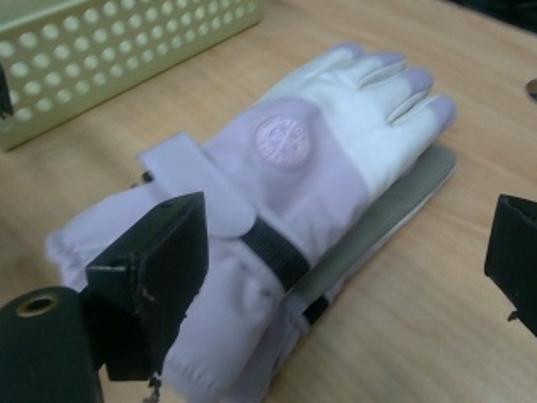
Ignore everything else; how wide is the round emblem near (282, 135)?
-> 3 cm
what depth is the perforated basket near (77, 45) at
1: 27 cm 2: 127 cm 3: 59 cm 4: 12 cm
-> 1
